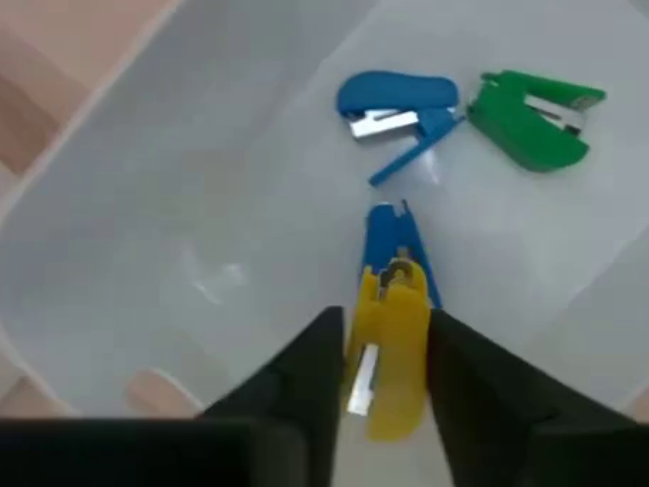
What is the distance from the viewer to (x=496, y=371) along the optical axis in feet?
0.23

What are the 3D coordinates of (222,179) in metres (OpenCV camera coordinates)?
(-0.037, -0.023, 0.172)

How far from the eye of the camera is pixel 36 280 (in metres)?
0.11

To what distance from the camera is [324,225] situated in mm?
170

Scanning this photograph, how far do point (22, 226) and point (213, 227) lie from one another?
7.6 cm

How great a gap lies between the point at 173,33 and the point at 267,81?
53mm

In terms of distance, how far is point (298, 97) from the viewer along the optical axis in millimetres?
167

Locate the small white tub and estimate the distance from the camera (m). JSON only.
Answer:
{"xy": [101, 232], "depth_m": 0.129}

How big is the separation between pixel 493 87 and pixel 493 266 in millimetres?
61

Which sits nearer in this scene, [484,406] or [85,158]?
[484,406]

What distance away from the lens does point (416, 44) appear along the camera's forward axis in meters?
0.16

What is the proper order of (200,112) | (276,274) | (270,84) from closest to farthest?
1. (200,112)
2. (270,84)
3. (276,274)

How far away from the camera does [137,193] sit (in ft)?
0.44

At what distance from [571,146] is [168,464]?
0.482 ft

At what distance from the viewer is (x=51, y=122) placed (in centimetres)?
18.4

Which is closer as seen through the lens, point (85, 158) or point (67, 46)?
point (85, 158)

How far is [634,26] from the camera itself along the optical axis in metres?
0.15

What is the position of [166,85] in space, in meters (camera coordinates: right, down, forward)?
(-0.036, -0.036, 0.107)

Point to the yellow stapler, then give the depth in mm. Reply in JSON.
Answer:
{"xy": [386, 351], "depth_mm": 100}
